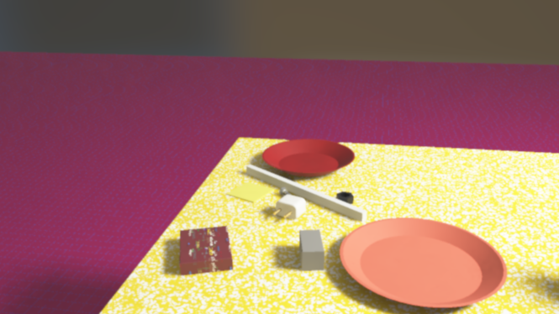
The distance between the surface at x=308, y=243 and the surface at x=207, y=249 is 13.3 cm.
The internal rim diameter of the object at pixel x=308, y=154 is 17.1 cm.
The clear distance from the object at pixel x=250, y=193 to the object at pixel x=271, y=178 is 1.5 cm.
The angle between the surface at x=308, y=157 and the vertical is 90 deg.
